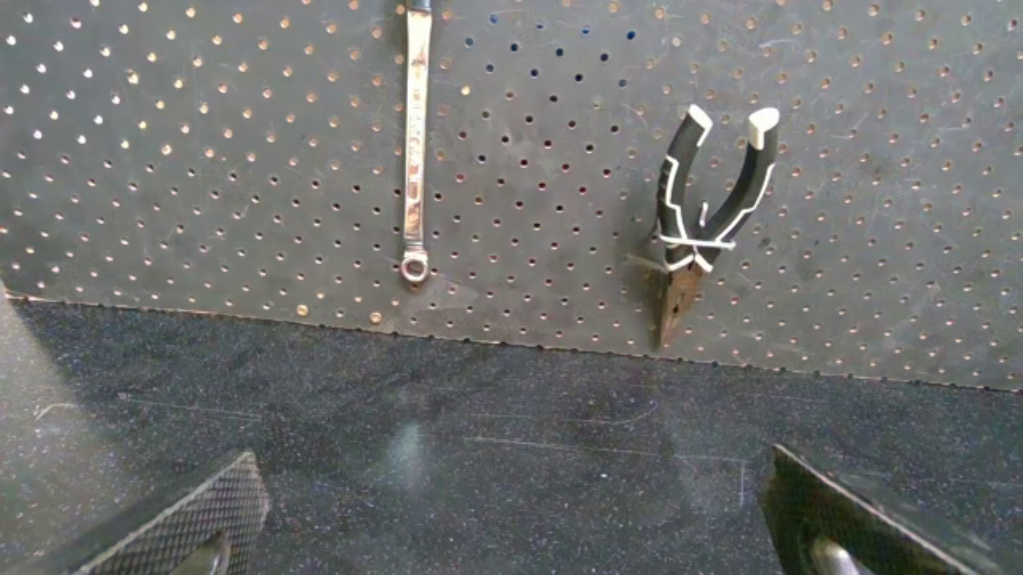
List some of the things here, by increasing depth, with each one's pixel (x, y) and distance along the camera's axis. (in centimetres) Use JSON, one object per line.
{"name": "black and white pliers", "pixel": [694, 246], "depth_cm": 31.1}
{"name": "black perforated pegboard", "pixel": [243, 158], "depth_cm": 32.5}
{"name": "silver metal wrench", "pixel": [414, 264], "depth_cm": 35.2}

